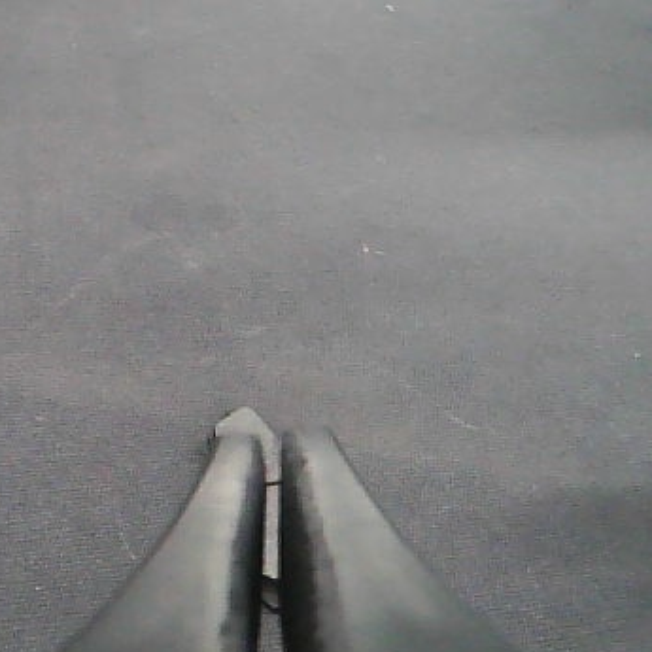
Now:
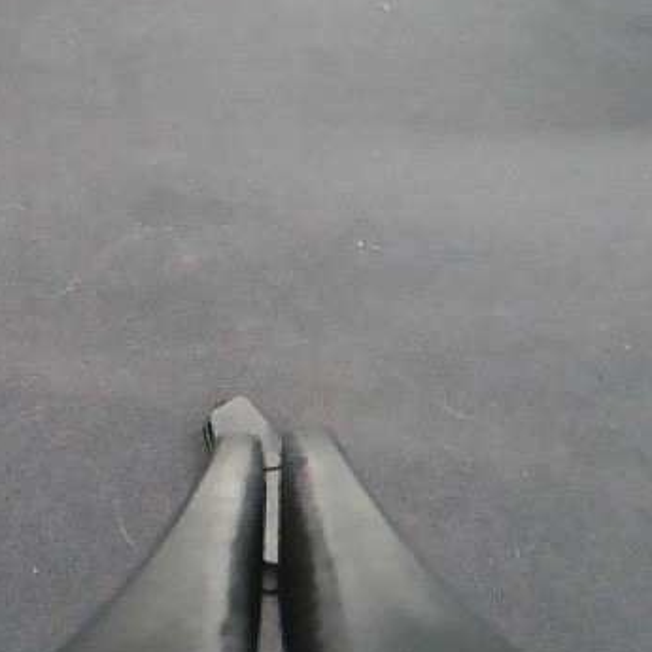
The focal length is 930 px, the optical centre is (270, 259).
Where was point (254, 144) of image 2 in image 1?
[258, 148]
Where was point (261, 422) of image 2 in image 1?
[266, 433]
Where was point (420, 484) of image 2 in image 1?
[429, 497]
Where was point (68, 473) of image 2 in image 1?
[71, 487]
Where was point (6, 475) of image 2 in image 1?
[8, 489]
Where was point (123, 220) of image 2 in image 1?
[126, 226]
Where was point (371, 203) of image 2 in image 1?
[376, 208]
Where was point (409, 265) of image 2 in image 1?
[415, 272]
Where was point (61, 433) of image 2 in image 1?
[63, 446]
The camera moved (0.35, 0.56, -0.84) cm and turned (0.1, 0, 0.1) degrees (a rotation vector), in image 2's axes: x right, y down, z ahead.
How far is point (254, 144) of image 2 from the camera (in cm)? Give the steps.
In image 1: (258, 148)
Lens distortion: small
Corrected for the turn = (258, 148) rotated by (-0.1, 0, -0.1) degrees = (258, 150)
Parallax in y = 150 - 144 = 6 px, too small to triangulate
Estimated depth ≈ 70.8 cm
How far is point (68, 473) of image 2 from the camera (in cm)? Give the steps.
In image 1: (71, 487)
Lens distortion: small
Corrected for the turn = (71, 487) rotated by (-0.1, 0, -0.1) degrees = (71, 489)
Parallax in y = 489 - 473 = 16 px
Pixels from centre = 489 - 259 = 230 px
Depth = (focal length · move down - pixels from centre · move ahead) / parallax = (930 · 0.56 - 230 · (-0.84)) / 16 = (520.8 - (-193.2)) / 16 = 714 / 16 = 44.6 cm
